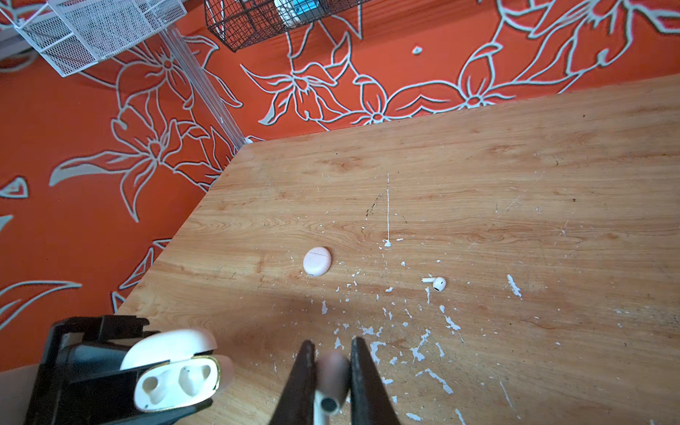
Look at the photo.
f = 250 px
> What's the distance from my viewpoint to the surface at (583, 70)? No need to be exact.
Approximately 519 mm
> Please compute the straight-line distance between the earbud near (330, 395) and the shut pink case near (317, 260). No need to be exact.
Approximately 350 mm
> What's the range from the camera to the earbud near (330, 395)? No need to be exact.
Approximately 75 mm
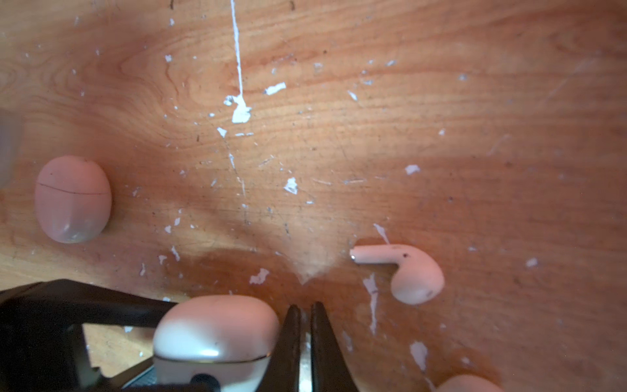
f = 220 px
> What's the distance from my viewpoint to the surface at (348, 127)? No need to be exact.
Approximately 92 mm
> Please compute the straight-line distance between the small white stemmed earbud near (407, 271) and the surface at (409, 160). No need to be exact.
Approximately 39 mm
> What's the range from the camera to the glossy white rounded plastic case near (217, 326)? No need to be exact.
Approximately 83 mm
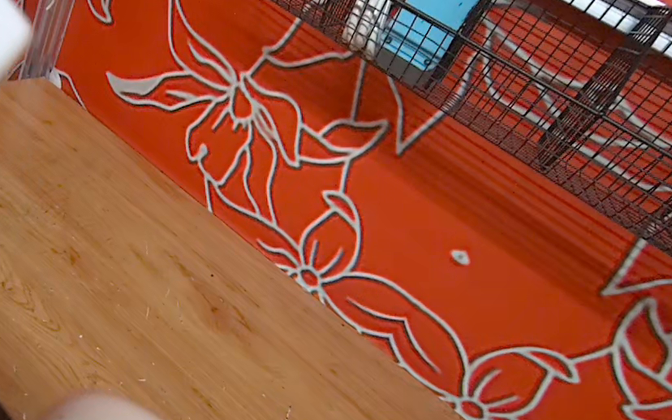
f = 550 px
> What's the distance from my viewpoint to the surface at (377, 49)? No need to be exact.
Approximately 516 mm
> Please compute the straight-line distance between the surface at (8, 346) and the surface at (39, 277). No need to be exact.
Approximately 87 mm
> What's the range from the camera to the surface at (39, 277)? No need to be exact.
Approximately 454 mm
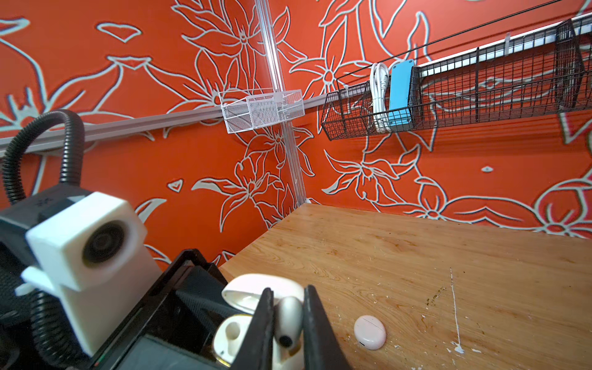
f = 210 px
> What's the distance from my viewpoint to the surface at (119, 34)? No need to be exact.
Approximately 485 mm
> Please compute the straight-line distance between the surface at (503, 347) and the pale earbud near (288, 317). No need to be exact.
Approximately 414 mm
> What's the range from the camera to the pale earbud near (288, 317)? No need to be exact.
Approximately 79 mm
